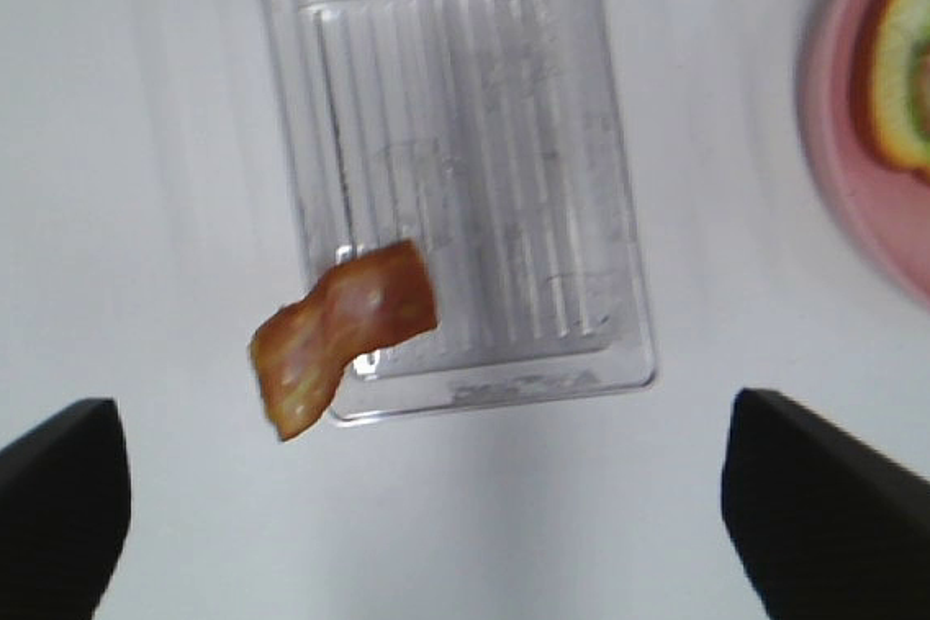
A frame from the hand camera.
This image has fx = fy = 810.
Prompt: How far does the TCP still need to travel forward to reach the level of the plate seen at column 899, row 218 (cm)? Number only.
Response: 22.9

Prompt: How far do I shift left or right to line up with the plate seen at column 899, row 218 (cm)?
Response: 20.9 right

